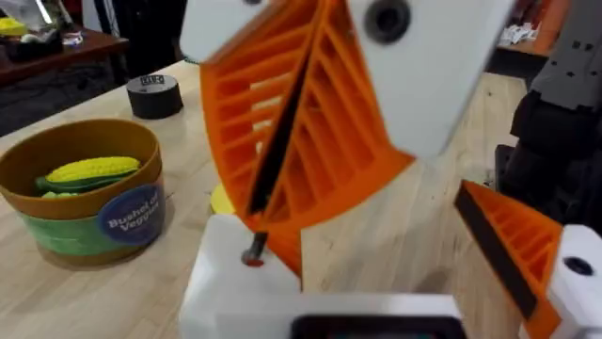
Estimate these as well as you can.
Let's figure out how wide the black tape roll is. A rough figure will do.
8 centimeters

